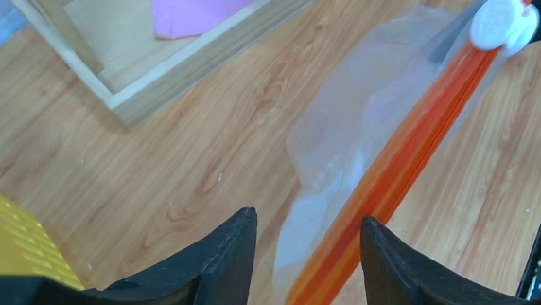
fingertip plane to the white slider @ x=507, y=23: 1.3 cm
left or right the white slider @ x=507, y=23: right
